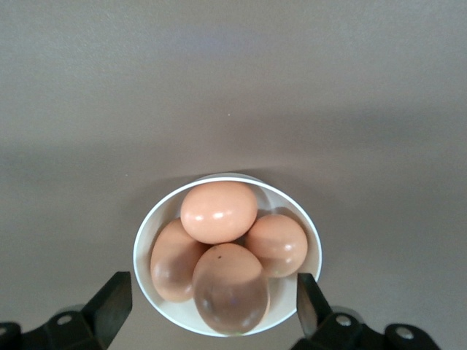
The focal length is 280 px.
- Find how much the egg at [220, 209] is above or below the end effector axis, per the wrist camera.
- up 1.5 inches
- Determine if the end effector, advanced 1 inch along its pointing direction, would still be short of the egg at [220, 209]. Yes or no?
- no
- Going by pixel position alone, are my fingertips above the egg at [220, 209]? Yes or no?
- no
